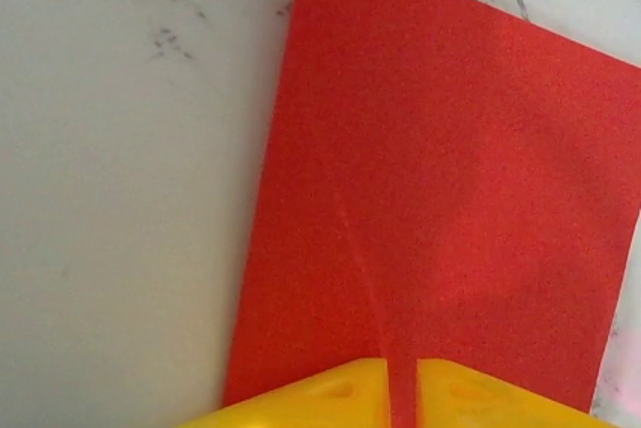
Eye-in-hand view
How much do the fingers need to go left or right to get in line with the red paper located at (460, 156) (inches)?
right 0.3 in
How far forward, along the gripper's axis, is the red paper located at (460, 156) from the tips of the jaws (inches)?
about 0.7 in
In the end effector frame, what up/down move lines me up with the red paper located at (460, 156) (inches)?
up 1.3 in
